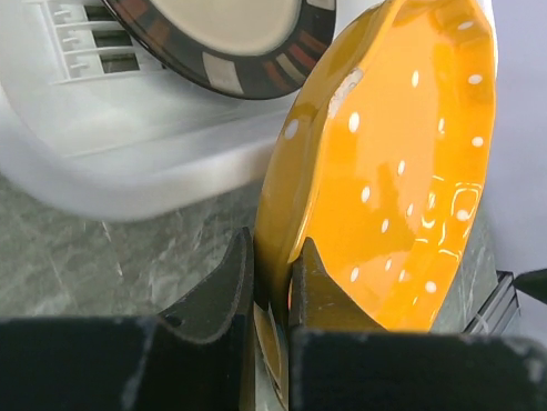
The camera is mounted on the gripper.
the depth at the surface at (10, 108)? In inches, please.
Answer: Roughly 4.2 inches.
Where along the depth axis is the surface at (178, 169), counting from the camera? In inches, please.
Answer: Roughly 5.4 inches.
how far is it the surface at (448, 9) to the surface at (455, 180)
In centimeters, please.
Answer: Roughly 11.3 centimeters.
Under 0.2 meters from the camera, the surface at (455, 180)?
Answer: No.
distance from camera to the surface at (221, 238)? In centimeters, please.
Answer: Roughly 35.1 centimeters.
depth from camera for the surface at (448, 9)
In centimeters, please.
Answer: Roughly 17.5 centimeters.
